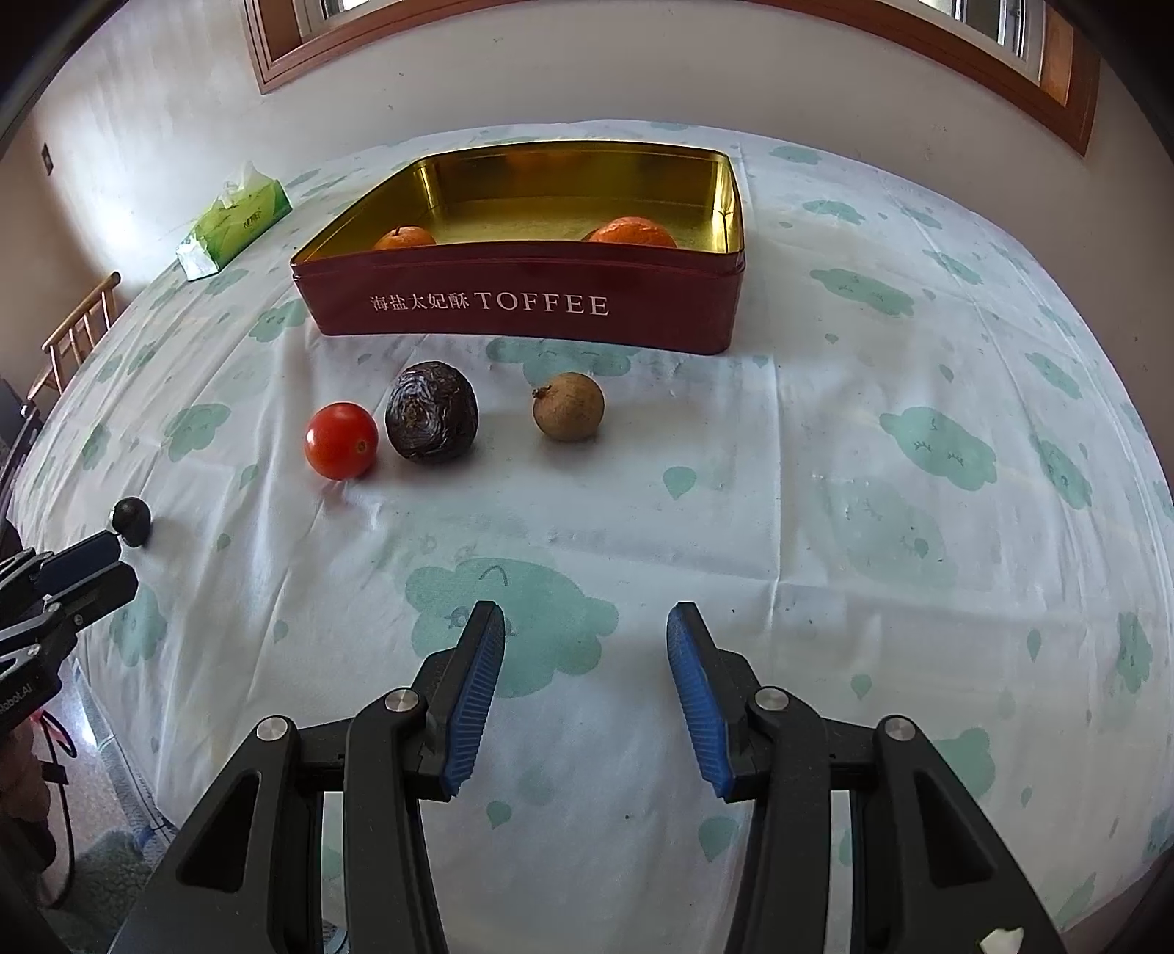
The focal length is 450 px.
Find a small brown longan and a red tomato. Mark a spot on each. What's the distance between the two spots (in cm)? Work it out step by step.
Small brown longan: pixel (569, 406), depth ≈ 15.4 cm
Red tomato: pixel (342, 441), depth ≈ 15.2 cm
Offset in the image plane ≈ 8.6 cm
Depth offset = 15.4 − 15.2 = 0.2 cm
Distance = √(offset in the image plane² + depth offset²) = √(8.6² + 0.2²) = 8.6 cm
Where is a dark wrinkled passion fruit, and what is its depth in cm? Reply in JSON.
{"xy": [431, 420], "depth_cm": 15.5}
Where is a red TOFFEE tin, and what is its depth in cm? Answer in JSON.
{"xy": [529, 305], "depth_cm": 18.8}
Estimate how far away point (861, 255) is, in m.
0.25
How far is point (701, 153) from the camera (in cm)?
23.7
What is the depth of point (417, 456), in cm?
15.7
